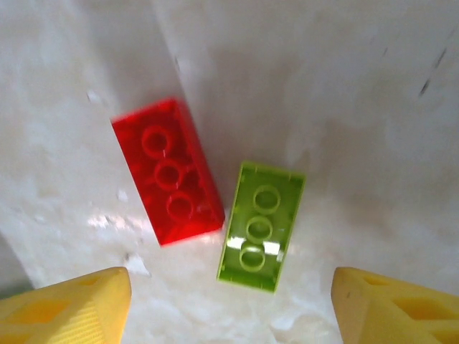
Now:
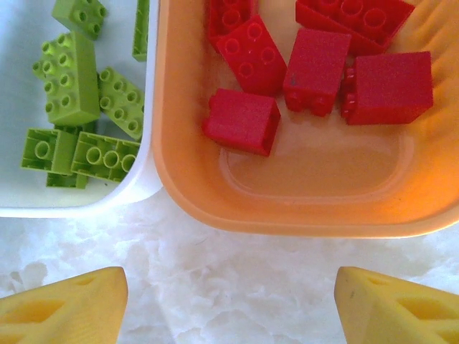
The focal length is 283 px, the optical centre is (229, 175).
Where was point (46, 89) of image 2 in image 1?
out of view
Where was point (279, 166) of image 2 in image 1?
out of view
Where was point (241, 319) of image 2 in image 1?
out of view
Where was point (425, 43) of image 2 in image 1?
out of view
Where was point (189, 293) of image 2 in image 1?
out of view
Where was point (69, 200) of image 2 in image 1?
out of view
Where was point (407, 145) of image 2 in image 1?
out of view
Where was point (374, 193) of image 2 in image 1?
out of view
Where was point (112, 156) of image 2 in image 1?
out of view
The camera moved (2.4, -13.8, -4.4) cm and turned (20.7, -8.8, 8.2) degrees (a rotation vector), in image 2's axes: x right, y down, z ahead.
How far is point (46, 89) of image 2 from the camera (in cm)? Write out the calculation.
Match in image 1: out of view, so can't triangulate
Estimated depth ≈ 20.4 cm
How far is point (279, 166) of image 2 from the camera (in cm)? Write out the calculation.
Match in image 1: out of view, so can't triangulate
Estimated depth ≈ 19.6 cm
